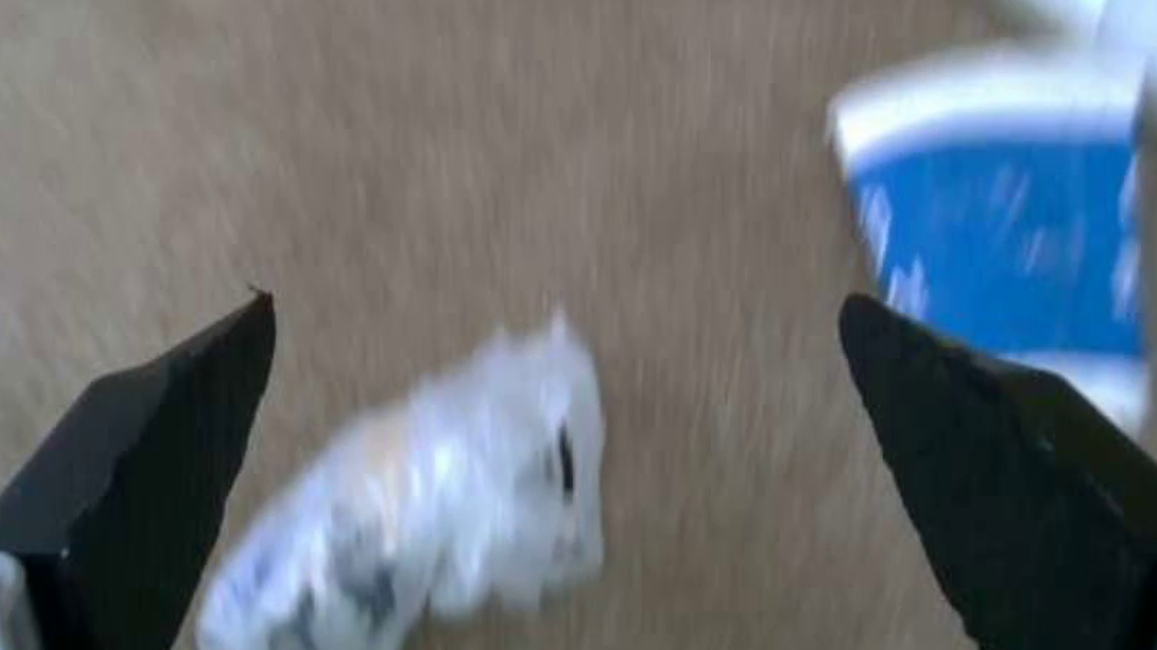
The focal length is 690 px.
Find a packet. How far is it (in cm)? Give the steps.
Pixel: (418, 541)
Opposite edges: (196, 643), (604, 424)
Size in pixels = √((604 − 196)² + (643 − 424)²) = 463 px
Physical size ≈ 15.8 cm
Depth = focal length × physical size ÷ size in pixels = 690 × 15.8 ÷ 463 = 23.5 cm
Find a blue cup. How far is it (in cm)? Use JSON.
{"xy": [1008, 240], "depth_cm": 27.2}
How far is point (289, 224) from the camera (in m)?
0.337
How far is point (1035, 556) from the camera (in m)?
0.082
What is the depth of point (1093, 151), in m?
0.275
